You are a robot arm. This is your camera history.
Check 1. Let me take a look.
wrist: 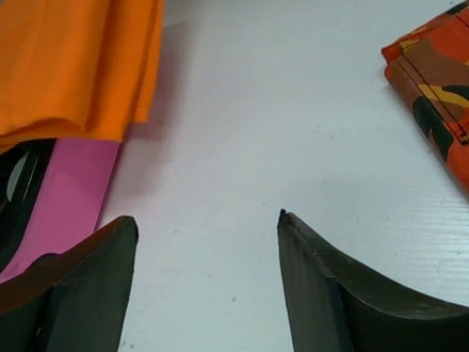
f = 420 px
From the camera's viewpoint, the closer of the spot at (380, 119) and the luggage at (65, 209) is the spot at (380, 119).
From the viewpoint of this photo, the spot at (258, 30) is 49.8 cm away.
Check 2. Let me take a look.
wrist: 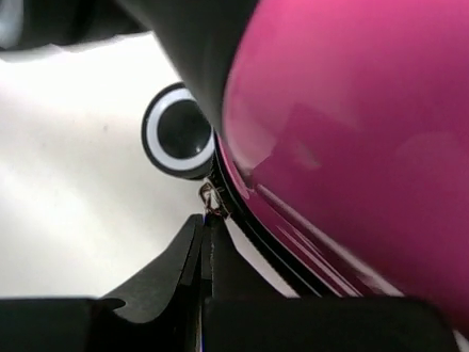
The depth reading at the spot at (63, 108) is 30.7 cm.
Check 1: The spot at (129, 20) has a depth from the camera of 42.4 cm.
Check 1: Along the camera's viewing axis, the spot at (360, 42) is 41.8 cm out.
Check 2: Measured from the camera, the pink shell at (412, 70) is 5.3 cm away.
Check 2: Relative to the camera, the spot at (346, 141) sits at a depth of 6.2 cm.
